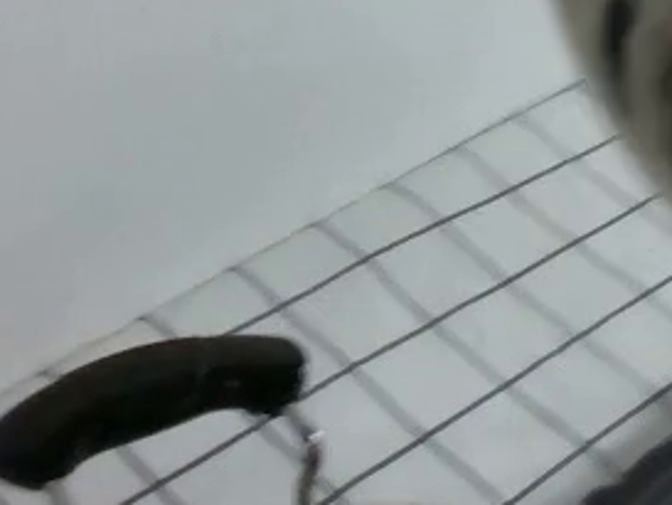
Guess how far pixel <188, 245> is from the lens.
Pixel <188, 245> sits about 62.3 centimetres away.
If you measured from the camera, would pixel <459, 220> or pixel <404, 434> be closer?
Pixel <404, 434> is closest.
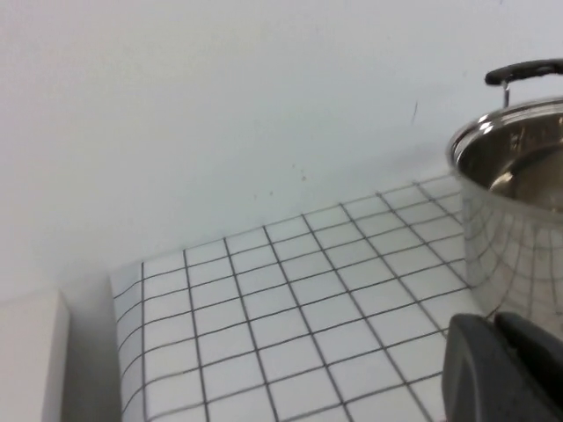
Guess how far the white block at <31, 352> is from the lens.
The white block at <31, 352> sits about 52.3 centimetres away.
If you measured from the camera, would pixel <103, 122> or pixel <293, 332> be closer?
Pixel <293, 332> is closest.
